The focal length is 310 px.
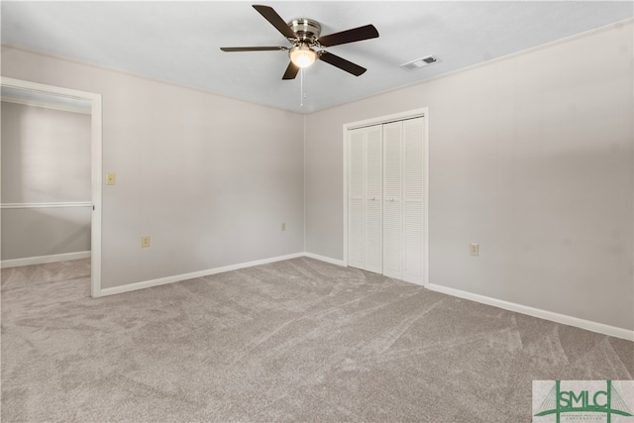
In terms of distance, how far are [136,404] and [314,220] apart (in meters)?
3.44

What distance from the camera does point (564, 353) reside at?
6.64 ft

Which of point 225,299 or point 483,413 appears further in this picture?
point 225,299

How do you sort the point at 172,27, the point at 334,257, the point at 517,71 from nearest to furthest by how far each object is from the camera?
the point at 172,27, the point at 517,71, the point at 334,257

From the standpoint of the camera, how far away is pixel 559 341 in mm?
2184

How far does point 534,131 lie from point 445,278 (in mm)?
1613

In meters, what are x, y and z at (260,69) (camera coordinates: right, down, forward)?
(-0.57, -1.41, 3.04)

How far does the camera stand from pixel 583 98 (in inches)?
93.4

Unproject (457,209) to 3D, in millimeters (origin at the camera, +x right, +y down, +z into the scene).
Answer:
(1439, -20, 3133)

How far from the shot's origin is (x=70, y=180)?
15.5ft

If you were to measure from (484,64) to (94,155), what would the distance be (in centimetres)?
388

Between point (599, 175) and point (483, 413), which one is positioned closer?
point (483, 413)

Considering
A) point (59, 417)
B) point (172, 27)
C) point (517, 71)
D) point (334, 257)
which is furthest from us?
point (334, 257)

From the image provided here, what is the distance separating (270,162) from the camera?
14.7 ft

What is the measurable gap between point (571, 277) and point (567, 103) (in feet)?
4.59

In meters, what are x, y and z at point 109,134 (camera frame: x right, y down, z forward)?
(-2.11, -0.78, 3.10)

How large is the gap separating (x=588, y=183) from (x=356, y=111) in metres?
2.60

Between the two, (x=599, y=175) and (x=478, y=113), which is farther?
(x=478, y=113)

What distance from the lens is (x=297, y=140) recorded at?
4785mm

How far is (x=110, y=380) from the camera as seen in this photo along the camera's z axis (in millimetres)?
1715

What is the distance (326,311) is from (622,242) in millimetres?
2302

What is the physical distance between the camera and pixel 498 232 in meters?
2.84

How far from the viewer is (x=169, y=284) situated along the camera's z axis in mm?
3447
